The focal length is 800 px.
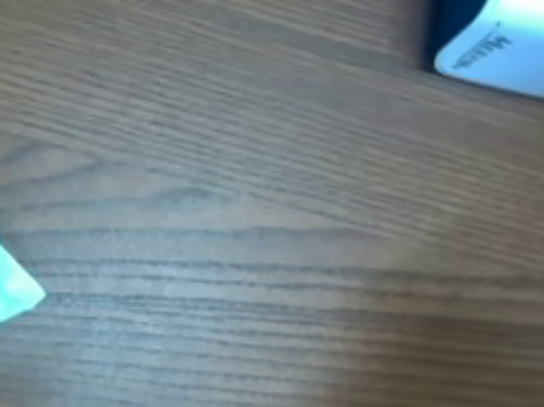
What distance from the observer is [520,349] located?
0.44 metres

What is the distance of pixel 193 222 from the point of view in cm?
38.1

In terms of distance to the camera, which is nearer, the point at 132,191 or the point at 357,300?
the point at 132,191

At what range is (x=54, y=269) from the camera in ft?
1.15

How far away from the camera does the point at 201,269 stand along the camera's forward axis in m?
0.38

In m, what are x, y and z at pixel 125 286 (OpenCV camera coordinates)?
(-0.068, 0.038, 0.362)

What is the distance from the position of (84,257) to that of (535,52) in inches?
9.18

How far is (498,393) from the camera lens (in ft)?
1.40

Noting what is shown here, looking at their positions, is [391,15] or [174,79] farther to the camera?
[391,15]

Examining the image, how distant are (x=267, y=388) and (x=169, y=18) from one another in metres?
0.19

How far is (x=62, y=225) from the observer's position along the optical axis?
356mm

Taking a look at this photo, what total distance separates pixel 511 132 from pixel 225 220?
0.17 meters

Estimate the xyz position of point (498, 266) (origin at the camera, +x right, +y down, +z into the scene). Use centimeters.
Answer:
(11.2, 3.4, 44.0)

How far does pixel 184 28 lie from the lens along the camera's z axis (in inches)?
15.63

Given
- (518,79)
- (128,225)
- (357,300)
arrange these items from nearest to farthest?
(128,225) → (357,300) → (518,79)

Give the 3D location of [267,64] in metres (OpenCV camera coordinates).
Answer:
(-0.005, -0.068, 0.410)

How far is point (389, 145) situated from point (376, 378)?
0.12 m

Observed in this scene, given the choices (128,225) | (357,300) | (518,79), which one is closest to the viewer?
(128,225)

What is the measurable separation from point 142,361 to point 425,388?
14.5 cm

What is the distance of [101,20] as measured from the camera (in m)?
0.38

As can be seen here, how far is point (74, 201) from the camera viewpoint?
360 millimetres

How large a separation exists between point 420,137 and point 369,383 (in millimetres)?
129
